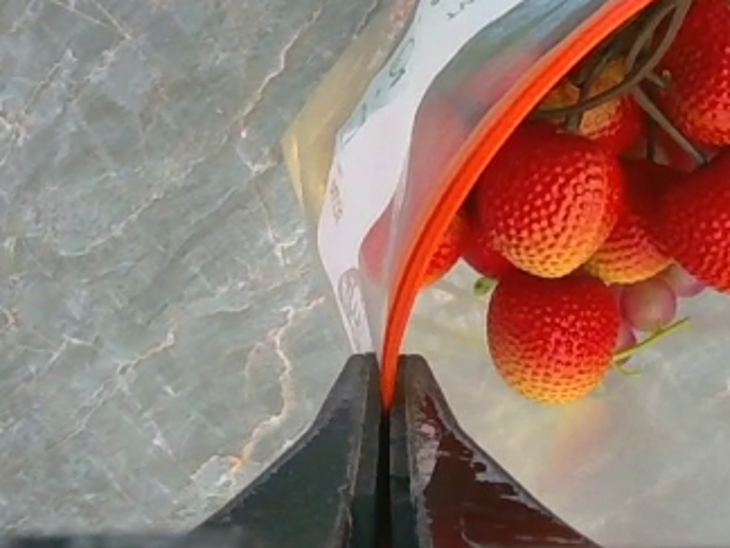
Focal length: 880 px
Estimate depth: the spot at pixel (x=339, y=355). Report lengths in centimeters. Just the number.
39
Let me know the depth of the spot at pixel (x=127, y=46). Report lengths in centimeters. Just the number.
38
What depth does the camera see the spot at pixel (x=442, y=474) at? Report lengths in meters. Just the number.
0.09
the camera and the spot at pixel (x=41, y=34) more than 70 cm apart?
nope
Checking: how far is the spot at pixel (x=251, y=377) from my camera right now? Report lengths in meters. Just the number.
0.41
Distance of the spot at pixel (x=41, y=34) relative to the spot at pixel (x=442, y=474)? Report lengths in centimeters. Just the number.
36
